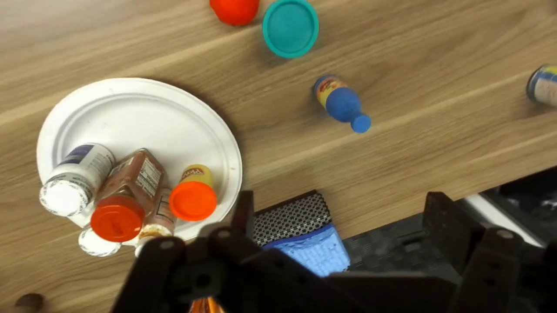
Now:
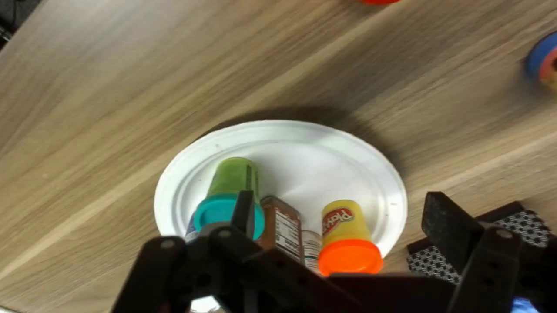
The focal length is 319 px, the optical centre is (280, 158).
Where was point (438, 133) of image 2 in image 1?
[266, 124]
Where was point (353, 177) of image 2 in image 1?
[208, 145]
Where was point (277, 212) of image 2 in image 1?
[146, 159]
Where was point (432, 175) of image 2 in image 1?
[262, 157]
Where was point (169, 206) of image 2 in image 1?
[53, 137]
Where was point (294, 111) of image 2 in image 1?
[173, 84]
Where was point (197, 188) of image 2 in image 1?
[84, 129]
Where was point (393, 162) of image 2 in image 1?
[236, 139]
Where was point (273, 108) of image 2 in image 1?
[159, 76]
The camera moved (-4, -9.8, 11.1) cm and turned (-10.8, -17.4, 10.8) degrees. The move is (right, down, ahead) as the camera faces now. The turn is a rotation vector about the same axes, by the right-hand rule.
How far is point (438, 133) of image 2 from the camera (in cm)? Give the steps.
In image 1: (266, 124)
Lens distortion: small
Corrected for the turn = (266, 124) rotated by (10.8, 17.4, -10.8) degrees = (353, 53)
Parallax in x = 353 - 438 = -85 px
Pixels from centre = 353 - 280 = 73 px
Depth = (focal length · move right - pixels from centre · move ahead) / parallax = (319 · (-4) - 73 · 11.1) / (-85) = (-1276 - 810.3) / (-85) = -2086.3 / (-85) = 24.5 cm
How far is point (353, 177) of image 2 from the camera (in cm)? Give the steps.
In image 1: (208, 145)
Lens distortion: small
Corrected for the turn = (208, 145) rotated by (10.8, 17.4, -10.8) degrees = (298, 89)
Parallax in y = 89 - 177 = -88 px
Pixels from centre = 89 - 158 = -69 px
Depth = (focal length · move down - pixels from centre · move ahead) / parallax = (319 · (-9.8) - (-69) · 11.1) / (-88) = (-3126.2 - (-765.9)) / (-88) = -2360.3 / (-88) = 26.8 cm
